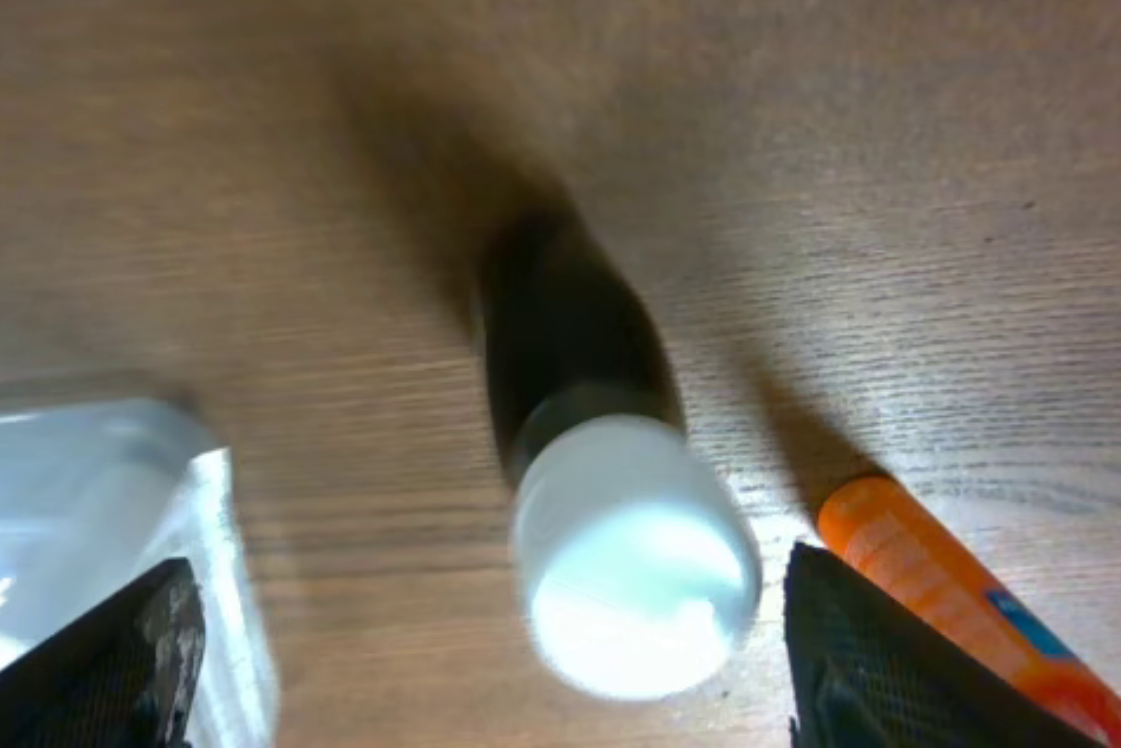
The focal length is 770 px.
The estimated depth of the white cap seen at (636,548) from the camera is 91 millimetres.
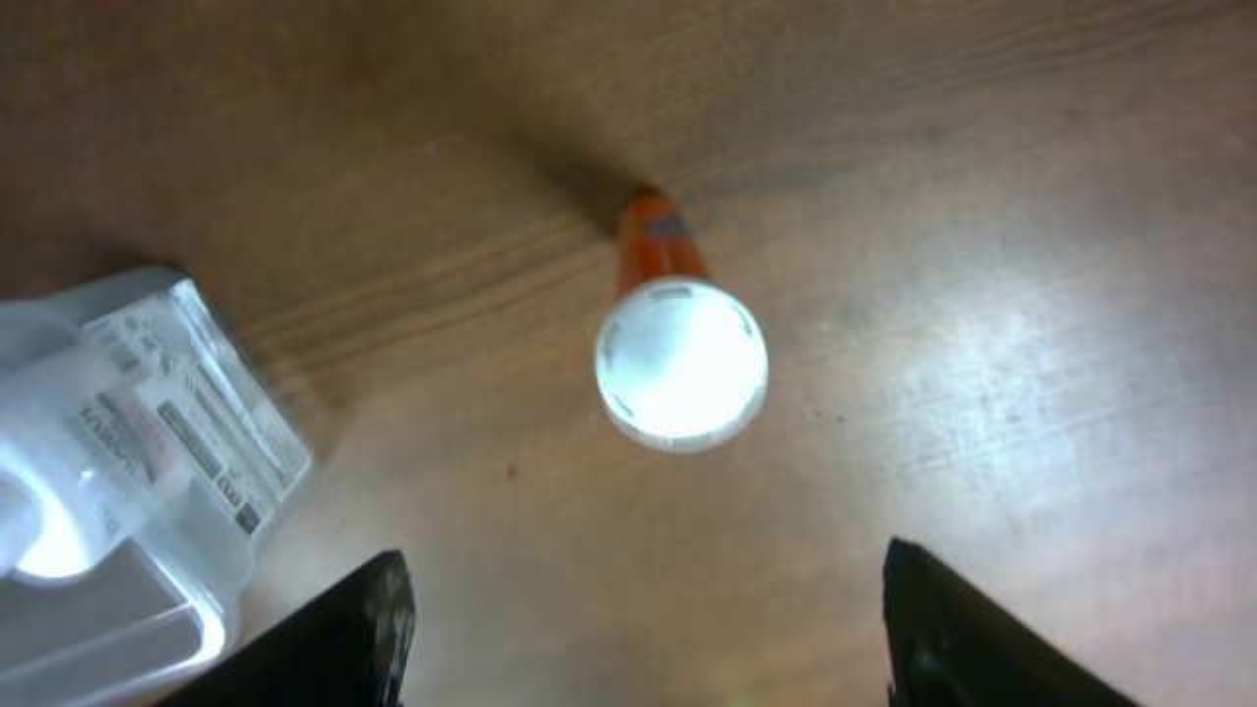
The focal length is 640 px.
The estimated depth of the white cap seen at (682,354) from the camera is 127 millimetres.
